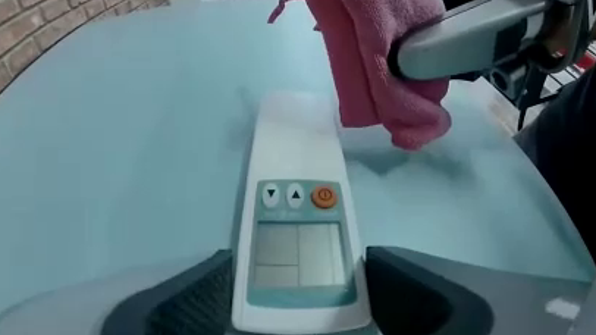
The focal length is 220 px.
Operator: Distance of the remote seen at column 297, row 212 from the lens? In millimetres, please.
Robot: ~95 mm
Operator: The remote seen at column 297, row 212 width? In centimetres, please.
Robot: ~5.1 cm
